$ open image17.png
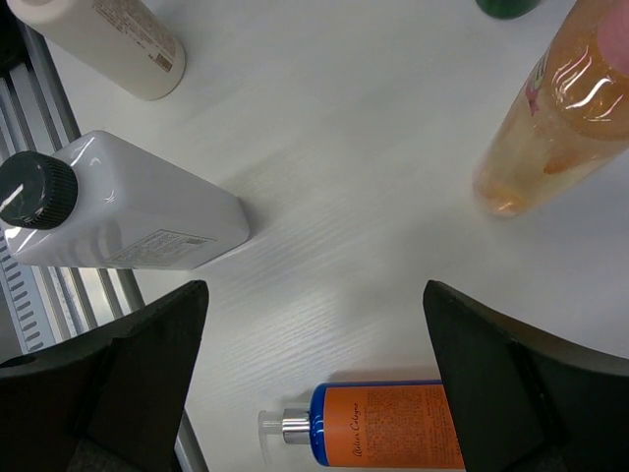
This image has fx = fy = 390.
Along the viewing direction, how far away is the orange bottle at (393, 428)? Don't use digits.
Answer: two hundred forty-six millimetres
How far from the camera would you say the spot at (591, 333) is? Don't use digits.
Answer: two hundred seventy-one millimetres
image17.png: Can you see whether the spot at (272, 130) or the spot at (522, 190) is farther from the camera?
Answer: the spot at (272, 130)
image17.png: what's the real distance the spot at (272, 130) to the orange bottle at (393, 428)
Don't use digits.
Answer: two hundred fifty-three millimetres
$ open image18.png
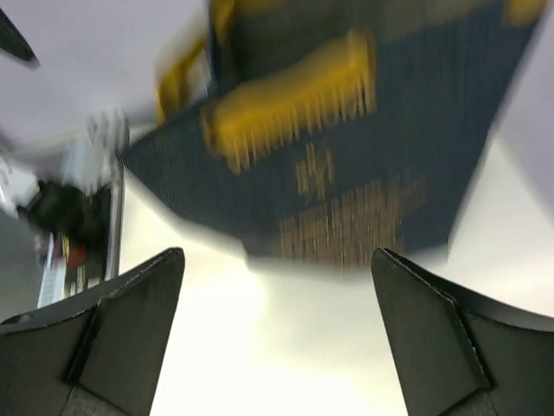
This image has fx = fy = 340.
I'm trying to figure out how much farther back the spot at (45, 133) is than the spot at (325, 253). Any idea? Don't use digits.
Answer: three hundred fifty-eight millimetres
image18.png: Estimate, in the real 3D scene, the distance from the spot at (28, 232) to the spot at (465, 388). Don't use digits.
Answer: seven hundred seventy-six millimetres
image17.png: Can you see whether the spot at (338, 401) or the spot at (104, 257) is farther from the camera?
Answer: the spot at (338, 401)
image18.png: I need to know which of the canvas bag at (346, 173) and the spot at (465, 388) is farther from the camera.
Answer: the canvas bag at (346, 173)
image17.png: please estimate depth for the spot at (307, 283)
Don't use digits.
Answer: three hundred twenty millimetres
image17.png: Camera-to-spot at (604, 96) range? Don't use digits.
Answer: one hundred twenty-nine millimetres
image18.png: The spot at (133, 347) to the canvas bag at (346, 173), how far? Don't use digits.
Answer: two hundred fifty-seven millimetres
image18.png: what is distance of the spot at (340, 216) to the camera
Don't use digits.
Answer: three hundred seventy-two millimetres
